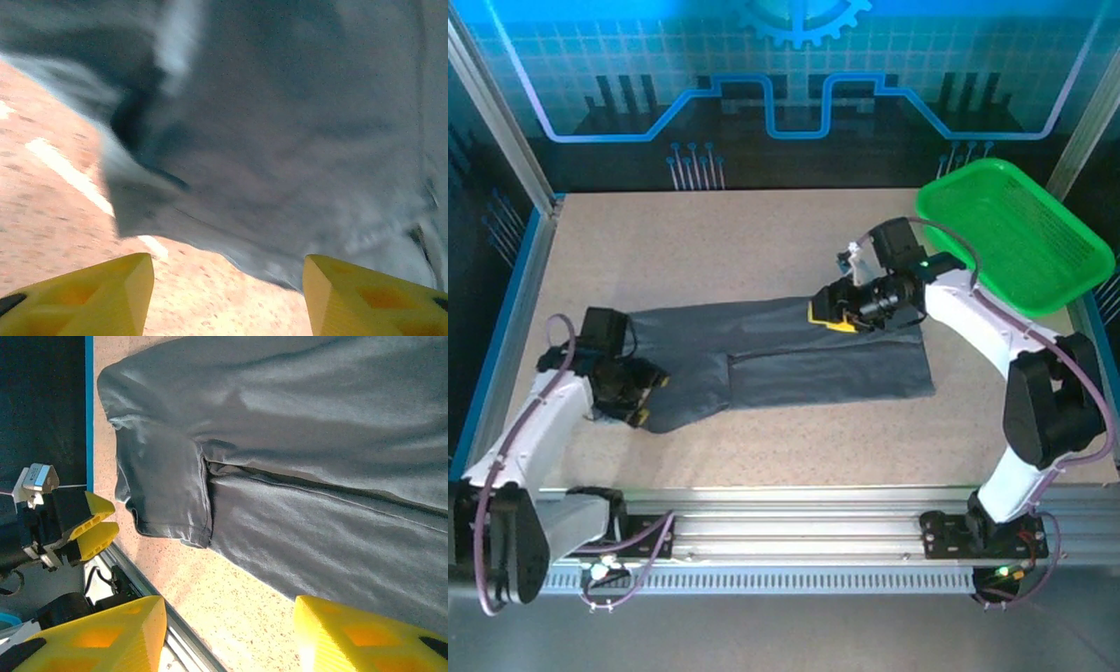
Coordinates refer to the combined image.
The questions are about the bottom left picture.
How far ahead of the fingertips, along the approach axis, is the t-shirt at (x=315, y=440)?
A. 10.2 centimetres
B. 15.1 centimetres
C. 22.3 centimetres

B

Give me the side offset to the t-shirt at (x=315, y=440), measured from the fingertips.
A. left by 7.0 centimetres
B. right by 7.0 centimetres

B

